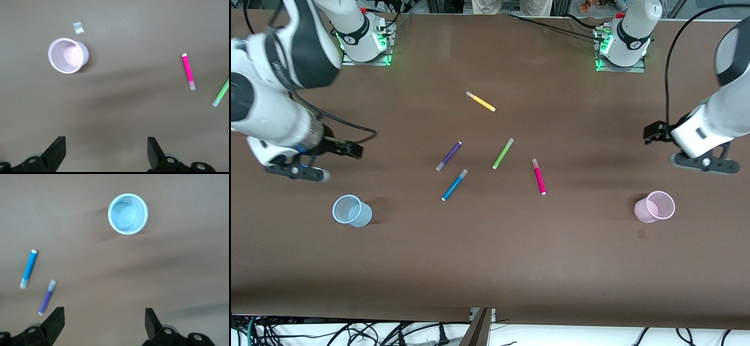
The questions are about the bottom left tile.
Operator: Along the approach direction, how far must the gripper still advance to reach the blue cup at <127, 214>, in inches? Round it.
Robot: 10 in
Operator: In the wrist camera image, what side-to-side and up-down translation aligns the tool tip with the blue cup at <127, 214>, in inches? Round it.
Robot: right: 2 in, up: 7 in
